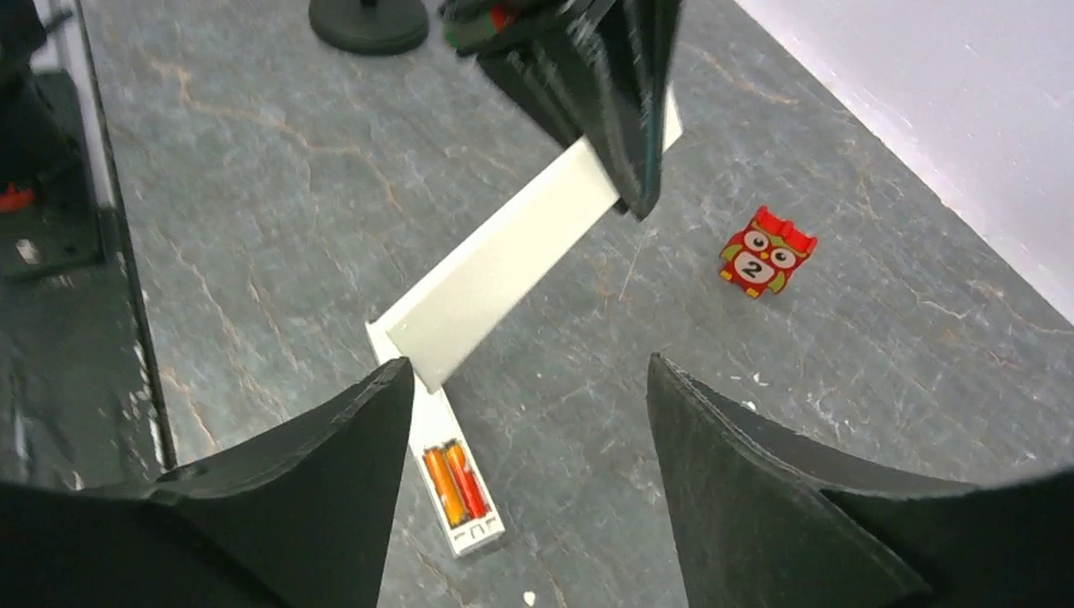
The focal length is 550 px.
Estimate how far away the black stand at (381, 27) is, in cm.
51.7
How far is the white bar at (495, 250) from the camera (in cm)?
17.4
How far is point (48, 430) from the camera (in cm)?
30.3
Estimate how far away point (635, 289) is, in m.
0.430
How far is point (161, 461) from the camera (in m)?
0.307
